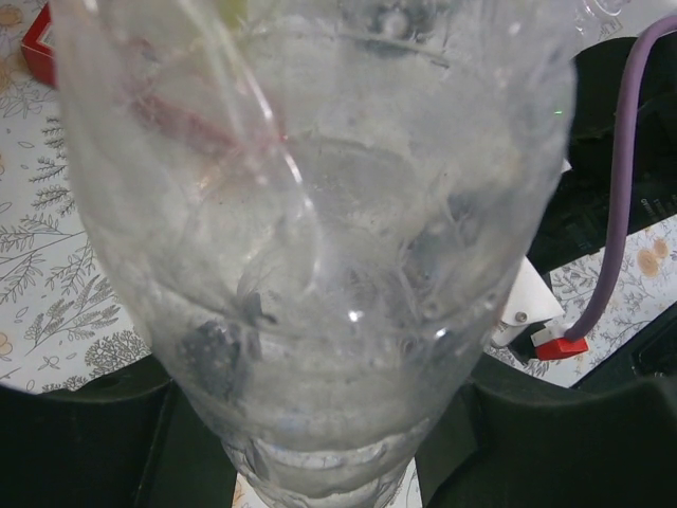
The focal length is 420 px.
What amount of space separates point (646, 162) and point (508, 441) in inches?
8.77

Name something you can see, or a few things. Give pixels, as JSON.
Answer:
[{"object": "clear bottle", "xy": [317, 211]}]

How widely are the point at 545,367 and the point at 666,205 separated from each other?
25.7 centimetres

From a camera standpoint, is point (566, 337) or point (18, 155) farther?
point (18, 155)

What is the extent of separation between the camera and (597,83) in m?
0.205

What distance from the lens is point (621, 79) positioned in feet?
0.621

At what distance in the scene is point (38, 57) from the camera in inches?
11.39

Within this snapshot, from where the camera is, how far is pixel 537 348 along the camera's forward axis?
0.218 m

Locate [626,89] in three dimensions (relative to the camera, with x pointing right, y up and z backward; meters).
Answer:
(0.132, 0.075, -0.182)

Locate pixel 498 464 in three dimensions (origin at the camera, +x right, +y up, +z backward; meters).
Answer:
(0.026, -0.032, -0.064)

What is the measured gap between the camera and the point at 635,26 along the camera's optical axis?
16.51 inches

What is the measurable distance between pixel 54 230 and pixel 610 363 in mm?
582

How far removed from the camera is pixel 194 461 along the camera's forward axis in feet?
0.290

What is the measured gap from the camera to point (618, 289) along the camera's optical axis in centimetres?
51.4

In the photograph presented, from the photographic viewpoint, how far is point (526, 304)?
22.1 centimetres

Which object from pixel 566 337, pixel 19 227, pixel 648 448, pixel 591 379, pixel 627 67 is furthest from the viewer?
pixel 591 379

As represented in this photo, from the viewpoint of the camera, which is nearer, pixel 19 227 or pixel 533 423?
pixel 533 423

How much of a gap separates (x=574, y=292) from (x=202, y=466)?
1.654ft
